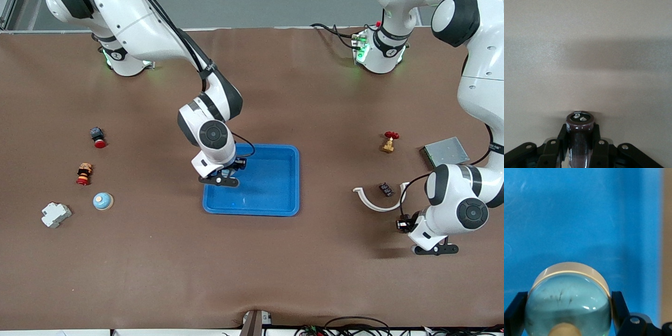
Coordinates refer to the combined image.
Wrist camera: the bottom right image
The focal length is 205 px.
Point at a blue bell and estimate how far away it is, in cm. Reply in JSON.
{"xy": [567, 309], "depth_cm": 12.3}
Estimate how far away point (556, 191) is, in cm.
17.8
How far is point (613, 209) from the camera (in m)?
0.182
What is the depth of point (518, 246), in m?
0.189
